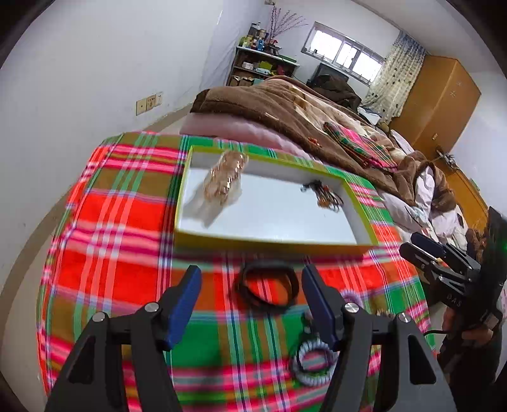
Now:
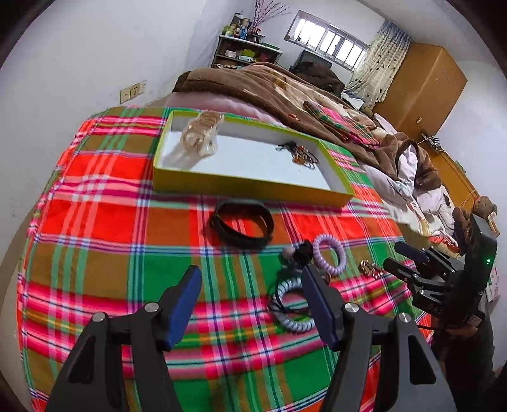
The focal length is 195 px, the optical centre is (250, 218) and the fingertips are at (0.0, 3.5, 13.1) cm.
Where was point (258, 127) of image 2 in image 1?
[283, 165]
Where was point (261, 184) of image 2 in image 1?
[287, 245]
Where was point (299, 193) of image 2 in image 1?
[324, 249]
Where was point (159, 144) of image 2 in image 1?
[180, 192]
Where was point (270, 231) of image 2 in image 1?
[295, 295]
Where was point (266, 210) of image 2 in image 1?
[292, 272]
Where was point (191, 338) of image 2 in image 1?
[218, 396]
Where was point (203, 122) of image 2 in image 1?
[226, 165]
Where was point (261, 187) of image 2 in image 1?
[288, 247]
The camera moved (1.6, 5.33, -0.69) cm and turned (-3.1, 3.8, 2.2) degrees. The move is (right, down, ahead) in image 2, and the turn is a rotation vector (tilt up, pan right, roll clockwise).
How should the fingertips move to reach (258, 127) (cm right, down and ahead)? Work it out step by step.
In image 1: (283, 165)
Lens distortion: too large to triangulate
Depth by eye ≈ 31.1 cm
Right of the camera ≈ 1.4 cm
Down from the camera ≈ -15.6 cm
Offset = (right, down, depth) - fingertips = (1.4, -15.6, 31.1) - (0.0, 3.5, 13.1) = (1.4, -19.1, 18.0) cm
Between the fingers? no
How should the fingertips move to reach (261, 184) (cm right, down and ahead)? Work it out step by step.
In image 1: (287, 245)
Lens distortion: small
Without the rotation = (287, 245) rotated by (3.1, -3.8, -2.2) degrees = (274, 233)
Disparity in y = 233 - 184 = 49 px
Pixels from centre = 233 - 218 = 15 px
Depth = (focal length · move down - pixels from centre · move ahead) / disparity = (195 · 5.33 - 15 · (-0.69)) / 49 = (1039.35 - (-10.35)) / 49 = 1049.7 / 49 = 21.4 cm
Right of the camera = (x - centre x) · depth / focal length = (261 - 250) · 21.4 / 195 = 1.2 cm
Down from the camera = (y - centre y) · depth / focal length = (184 - 218) · 21.4 / 195 = -3.7 cm
Offset = (right, down, depth) - fingertips = (1.2, -3.7, 21.4) - (0.0, 3.5, 13.1) = (1.2, -7.2, 8.3) cm
Between the fingers? no
